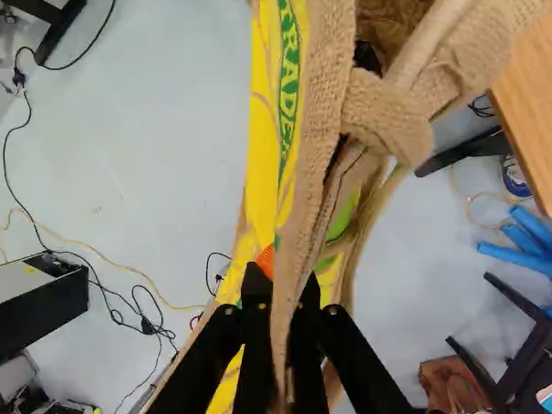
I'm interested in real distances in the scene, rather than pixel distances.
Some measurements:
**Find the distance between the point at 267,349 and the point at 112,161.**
Approx. 185.0 centimetres

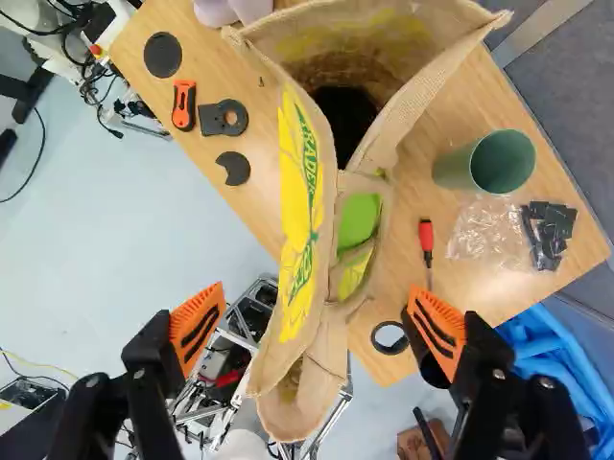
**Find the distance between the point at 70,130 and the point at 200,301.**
Approx. 187.7 centimetres

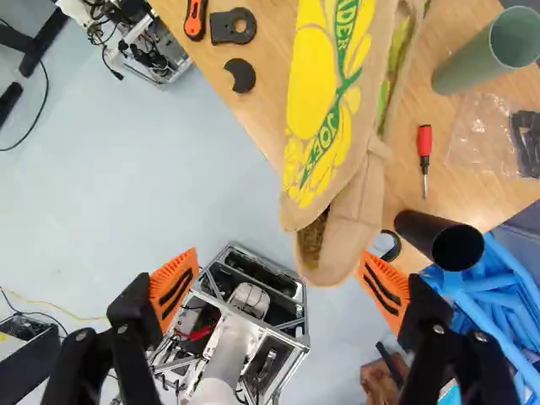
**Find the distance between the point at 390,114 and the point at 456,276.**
Approx. 89.8 centimetres

